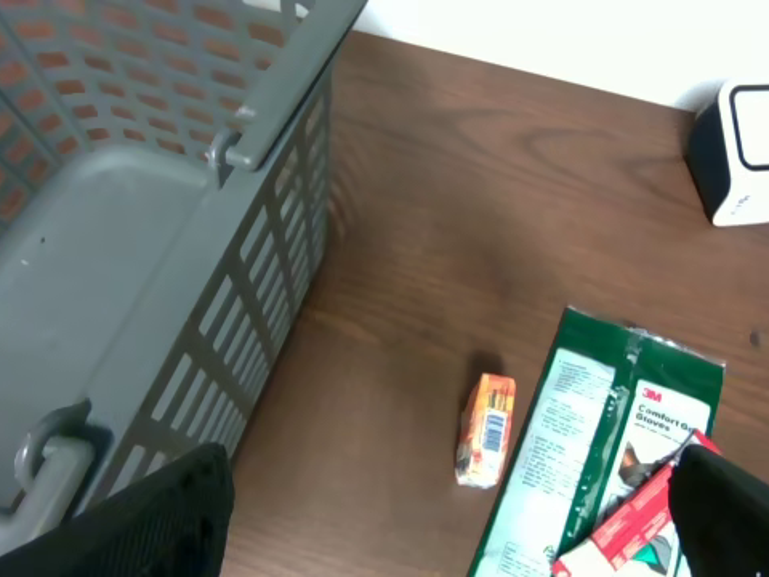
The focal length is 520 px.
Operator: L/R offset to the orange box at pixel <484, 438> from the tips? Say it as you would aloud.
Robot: twenty-six millimetres to the right
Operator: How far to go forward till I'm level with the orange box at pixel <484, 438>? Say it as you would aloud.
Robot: two hundred eight millimetres
